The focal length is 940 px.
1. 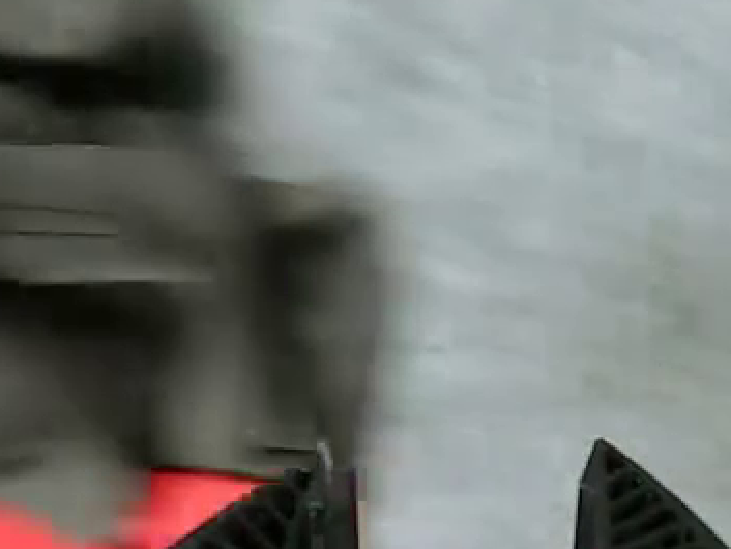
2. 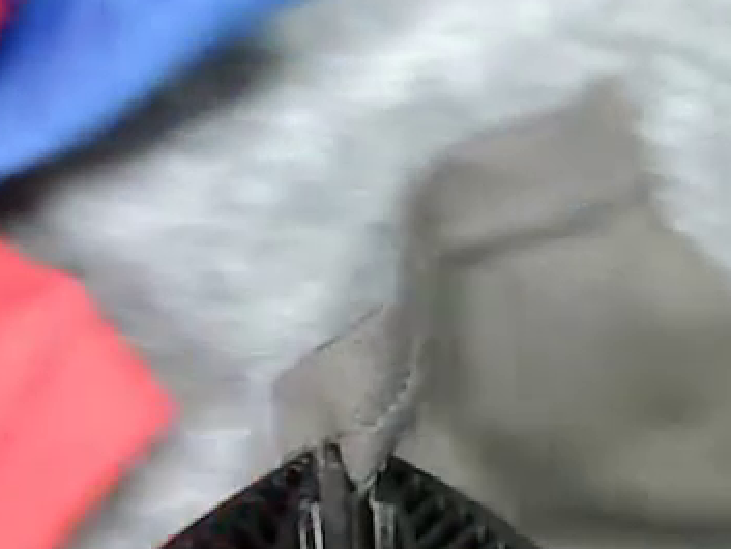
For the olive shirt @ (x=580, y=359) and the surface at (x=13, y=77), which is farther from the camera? olive shirt @ (x=580, y=359)
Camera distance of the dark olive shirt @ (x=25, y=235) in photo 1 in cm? 19.6
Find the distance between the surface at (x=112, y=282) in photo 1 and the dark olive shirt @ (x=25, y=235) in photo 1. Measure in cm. 2.0
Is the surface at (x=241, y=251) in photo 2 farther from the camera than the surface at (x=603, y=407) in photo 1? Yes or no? No.
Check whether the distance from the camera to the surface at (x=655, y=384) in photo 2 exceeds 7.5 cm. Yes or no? Yes.
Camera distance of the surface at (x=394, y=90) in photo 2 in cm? 14.4
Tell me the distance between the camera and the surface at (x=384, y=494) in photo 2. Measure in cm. 12.0
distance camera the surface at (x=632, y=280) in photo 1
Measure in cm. 20.5
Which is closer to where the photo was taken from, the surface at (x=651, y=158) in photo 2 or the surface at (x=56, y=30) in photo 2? surface at (x=56, y=30) in photo 2
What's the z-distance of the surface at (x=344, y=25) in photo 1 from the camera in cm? 20.4
